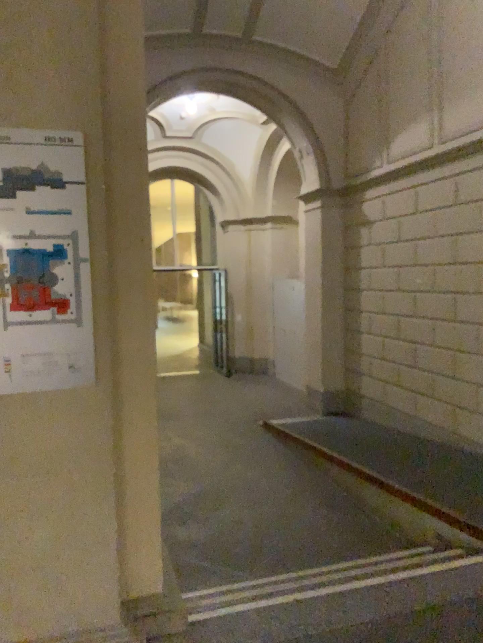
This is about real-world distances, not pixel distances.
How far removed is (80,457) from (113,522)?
0.28m

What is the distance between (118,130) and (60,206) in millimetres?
408

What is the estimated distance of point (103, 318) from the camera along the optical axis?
1.99m

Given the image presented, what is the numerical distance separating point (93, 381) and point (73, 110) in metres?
0.95

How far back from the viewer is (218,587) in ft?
9.18

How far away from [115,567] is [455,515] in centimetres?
234

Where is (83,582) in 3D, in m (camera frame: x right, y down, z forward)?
(-0.59, 0.98, 2.02)

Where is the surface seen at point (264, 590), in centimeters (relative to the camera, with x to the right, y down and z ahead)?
(11, 139, 280)

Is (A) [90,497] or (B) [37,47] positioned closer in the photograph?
(B) [37,47]

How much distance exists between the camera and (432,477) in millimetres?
4387

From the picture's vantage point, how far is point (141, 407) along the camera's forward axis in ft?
7.09

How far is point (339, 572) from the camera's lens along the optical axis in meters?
3.05

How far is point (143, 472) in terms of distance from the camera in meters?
2.18

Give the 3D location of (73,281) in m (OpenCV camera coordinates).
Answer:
(-0.60, -0.14, 1.92)

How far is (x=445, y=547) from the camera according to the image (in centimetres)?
337

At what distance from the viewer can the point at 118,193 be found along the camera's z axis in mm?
2090

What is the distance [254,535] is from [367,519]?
91cm

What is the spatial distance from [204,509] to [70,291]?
10.7 ft

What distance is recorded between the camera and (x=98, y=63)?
6.47 ft
